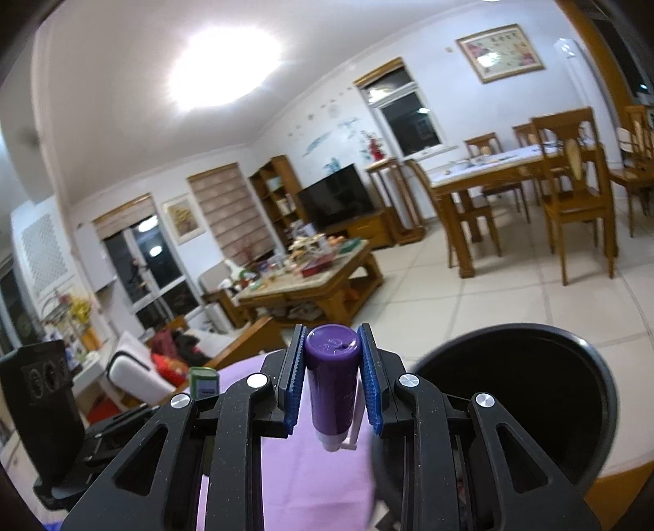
How far back is the spot at pixel <444, 152> relative to the spot at pixel <472, 223>, as seen by the camera? Reply in plain English.
=> The depth of the spot at pixel <444, 152> minus the depth of the spot at pixel <472, 223> comes out to 0.56 metres.
Is the distance from the camera to the spot at pixel <272, 218> greater than the distance to the spot at pixel <364, 206>? True or false?
=> true
what is distance of the spot at pixel <222, 301> to the camera
Reply in plain English.
=> The estimated depth of the spot at pixel <222, 301> from the camera is 3.36 metres.
How far is the spot at pixel <348, 393> from where the picture was taken? Reply in plain English.
=> The spot at pixel <348, 393> has a depth from the camera of 0.11 metres.
